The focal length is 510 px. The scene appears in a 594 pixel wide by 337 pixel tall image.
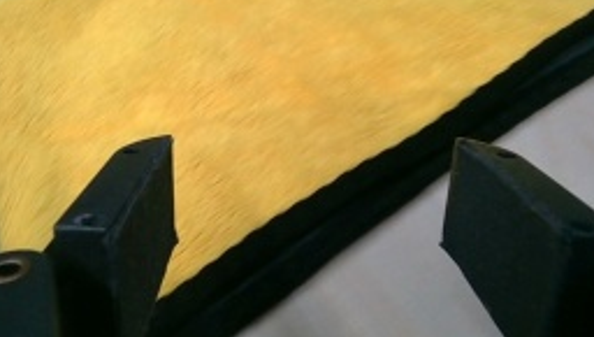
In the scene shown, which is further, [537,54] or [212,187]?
[537,54]

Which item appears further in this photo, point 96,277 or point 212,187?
point 212,187

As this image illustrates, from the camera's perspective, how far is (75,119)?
19.3cm

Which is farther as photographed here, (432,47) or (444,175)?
(432,47)

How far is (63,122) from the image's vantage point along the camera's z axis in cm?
19.3

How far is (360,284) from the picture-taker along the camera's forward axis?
0.161 metres

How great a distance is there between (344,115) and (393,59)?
0.034 m

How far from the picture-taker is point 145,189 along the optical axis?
0.081 m

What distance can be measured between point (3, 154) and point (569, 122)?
0.212 meters

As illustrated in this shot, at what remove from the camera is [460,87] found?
0.630ft

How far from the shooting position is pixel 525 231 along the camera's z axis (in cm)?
8.0

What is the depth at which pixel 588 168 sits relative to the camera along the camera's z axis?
0.177 meters

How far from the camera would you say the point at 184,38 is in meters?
0.212

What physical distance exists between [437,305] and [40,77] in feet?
0.585

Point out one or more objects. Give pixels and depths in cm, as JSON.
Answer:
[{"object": "towel", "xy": [270, 31], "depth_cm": 21.2}]

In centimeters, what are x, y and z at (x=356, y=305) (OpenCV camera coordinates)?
(1.8, 4.1, 15.7)

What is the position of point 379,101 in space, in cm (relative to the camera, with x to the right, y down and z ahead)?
(3.1, -2.5, 19.1)
